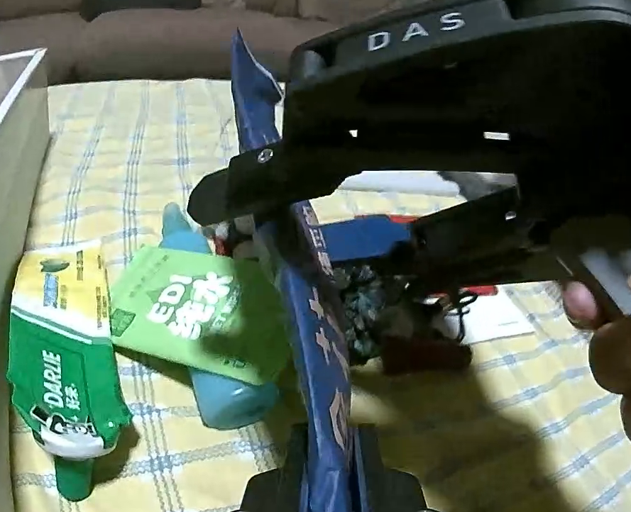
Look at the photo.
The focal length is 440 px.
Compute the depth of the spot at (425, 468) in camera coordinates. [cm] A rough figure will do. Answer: Estimated at 20 centimeters.
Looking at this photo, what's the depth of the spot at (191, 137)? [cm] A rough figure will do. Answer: The depth is 43 centimeters.
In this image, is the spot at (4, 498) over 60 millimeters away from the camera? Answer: yep
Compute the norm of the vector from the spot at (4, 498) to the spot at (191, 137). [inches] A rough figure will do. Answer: It's about 15 inches.
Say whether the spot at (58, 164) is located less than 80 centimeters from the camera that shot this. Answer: yep
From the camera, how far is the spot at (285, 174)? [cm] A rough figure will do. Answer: The spot at (285, 174) sits about 12 centimeters away.
